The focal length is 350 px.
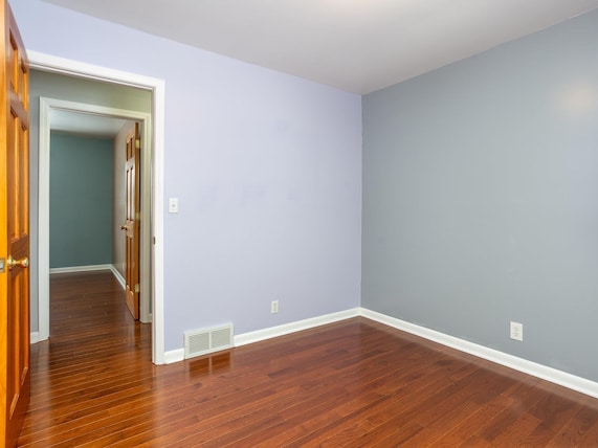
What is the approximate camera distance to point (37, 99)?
3.30 metres

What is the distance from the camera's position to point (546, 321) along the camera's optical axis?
2.51 meters

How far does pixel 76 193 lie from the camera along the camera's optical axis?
6.63 m

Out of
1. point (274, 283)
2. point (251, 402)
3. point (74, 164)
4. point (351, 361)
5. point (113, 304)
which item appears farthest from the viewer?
point (74, 164)

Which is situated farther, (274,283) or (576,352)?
(274,283)

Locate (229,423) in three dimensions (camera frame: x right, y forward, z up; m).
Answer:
(-0.38, 1.98, -1.11)

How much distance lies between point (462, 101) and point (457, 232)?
3.69 ft

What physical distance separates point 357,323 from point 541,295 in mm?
1718

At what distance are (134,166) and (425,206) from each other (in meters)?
3.14

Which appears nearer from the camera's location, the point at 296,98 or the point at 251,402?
the point at 251,402

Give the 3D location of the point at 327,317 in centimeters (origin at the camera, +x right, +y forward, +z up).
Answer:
(30, 373, -99)

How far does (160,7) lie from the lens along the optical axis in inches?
89.3

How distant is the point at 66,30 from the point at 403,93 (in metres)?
2.80

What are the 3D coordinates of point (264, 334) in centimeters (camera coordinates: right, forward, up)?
(-32, 328, -102)

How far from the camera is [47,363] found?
273 cm

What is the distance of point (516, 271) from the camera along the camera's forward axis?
2.67m

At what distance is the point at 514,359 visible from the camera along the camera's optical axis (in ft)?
8.75

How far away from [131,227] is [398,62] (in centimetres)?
335

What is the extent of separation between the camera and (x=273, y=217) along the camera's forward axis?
3335mm

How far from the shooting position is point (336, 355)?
115 inches

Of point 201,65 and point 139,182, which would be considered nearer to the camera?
point 201,65

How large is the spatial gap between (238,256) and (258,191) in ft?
2.04

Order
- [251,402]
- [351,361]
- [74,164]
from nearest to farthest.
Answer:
[251,402] → [351,361] → [74,164]
